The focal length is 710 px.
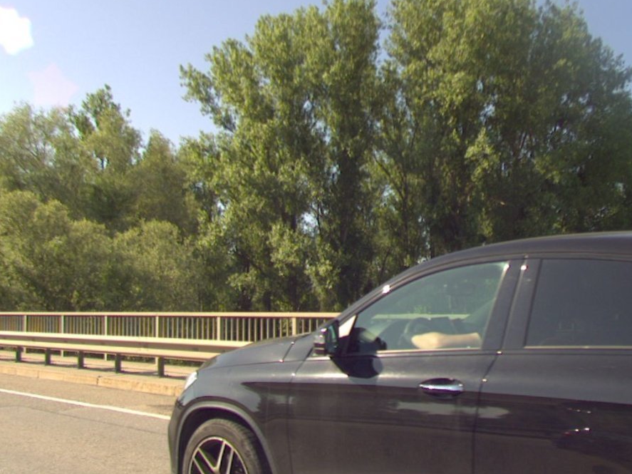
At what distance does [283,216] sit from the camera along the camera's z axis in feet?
225

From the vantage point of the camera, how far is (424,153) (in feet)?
176

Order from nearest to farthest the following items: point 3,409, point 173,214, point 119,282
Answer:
point 3,409 < point 119,282 < point 173,214

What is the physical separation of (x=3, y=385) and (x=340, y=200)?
47787 mm

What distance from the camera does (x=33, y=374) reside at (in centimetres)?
1416

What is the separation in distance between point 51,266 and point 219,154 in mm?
36530

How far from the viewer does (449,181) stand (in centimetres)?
5855

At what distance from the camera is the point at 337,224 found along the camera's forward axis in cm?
6240

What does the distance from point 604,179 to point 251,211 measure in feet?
97.2

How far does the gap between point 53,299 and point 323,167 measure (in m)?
35.4

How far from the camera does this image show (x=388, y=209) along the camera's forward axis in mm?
78951

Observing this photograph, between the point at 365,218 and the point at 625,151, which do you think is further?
the point at 365,218

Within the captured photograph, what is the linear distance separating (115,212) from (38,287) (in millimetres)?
15273

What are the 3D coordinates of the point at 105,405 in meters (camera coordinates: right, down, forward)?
(-3.05, 2.38, 10.29)

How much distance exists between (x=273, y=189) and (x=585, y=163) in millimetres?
26825

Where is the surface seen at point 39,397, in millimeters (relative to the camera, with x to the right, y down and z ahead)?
(-4557, 2577, 11772)

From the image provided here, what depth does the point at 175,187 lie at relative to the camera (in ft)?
155

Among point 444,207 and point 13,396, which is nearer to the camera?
point 13,396

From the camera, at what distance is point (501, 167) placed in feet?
177

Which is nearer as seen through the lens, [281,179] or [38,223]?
[38,223]

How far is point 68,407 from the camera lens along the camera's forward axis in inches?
406

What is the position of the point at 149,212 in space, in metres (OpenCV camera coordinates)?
(-10.75, -1.55, 46.83)

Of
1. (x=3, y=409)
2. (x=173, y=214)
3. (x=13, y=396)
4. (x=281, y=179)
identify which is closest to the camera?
(x=3, y=409)
